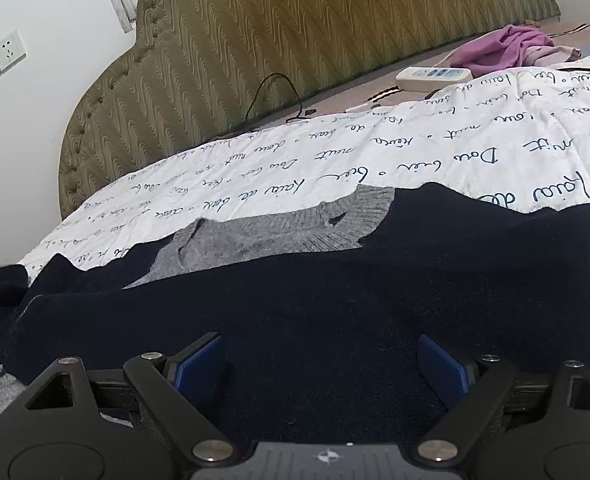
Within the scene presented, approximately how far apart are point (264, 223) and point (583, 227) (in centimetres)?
21.1

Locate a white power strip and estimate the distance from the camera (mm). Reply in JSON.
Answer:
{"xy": [434, 77], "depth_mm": 626}

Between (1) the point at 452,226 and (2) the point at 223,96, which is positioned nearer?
(1) the point at 452,226

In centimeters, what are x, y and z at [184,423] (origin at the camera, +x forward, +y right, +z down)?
(6.5, -2.2, 3.5)

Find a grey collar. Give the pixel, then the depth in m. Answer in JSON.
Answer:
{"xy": [280, 229], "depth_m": 0.262}

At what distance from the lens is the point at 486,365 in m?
0.087

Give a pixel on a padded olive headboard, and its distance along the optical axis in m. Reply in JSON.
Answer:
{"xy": [321, 18], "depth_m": 0.933}

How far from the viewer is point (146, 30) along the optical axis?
80.5 centimetres

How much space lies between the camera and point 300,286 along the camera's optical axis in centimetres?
16.2

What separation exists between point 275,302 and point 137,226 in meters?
0.316

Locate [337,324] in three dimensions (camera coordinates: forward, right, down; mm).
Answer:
(140, 16, 32)

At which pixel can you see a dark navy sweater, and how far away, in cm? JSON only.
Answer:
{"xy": [331, 296], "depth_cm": 15.1}

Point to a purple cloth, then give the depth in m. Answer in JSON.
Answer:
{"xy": [511, 44], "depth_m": 0.567}

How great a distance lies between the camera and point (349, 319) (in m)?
0.140

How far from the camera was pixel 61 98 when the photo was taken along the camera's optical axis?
2.646ft

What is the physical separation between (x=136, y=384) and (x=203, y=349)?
36mm

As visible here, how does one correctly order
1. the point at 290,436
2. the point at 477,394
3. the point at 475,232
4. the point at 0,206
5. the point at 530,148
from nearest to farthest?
the point at 477,394 → the point at 290,436 → the point at 475,232 → the point at 530,148 → the point at 0,206

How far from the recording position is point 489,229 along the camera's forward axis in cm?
16.9

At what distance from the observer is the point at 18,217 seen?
83.3cm

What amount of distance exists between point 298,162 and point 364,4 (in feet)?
2.818

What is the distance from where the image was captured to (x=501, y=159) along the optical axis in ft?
0.759

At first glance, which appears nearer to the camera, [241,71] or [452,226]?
[452,226]

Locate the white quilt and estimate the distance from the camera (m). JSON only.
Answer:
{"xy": [537, 172], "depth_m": 0.199}
